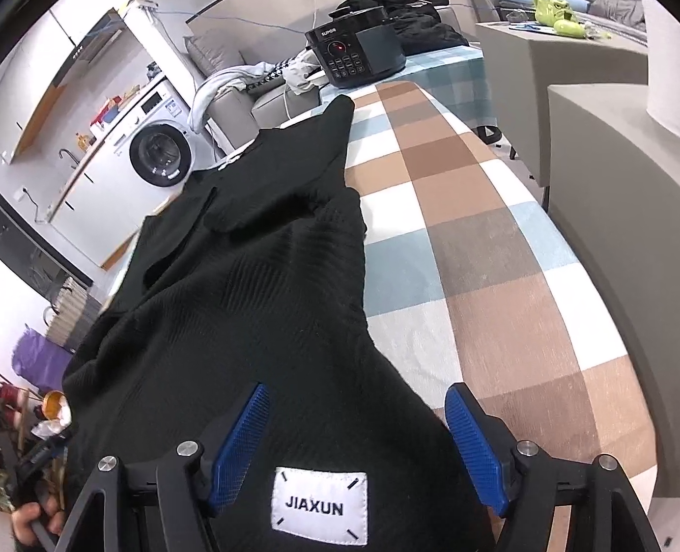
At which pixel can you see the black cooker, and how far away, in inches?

(357,55), 32.0 inches

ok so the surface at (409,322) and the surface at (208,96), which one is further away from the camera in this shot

The surface at (208,96)

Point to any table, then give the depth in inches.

(490,248), 7.6 inches

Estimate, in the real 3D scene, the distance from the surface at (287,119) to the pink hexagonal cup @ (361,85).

The camera can't see the pink hexagonal cup from here.

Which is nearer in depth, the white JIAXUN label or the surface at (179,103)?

The white JIAXUN label

